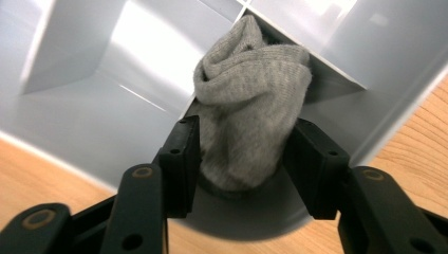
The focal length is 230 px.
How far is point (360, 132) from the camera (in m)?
0.09
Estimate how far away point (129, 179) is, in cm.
6.5
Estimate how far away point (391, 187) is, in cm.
6.0
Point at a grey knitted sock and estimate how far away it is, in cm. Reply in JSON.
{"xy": [253, 75], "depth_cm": 7.9}
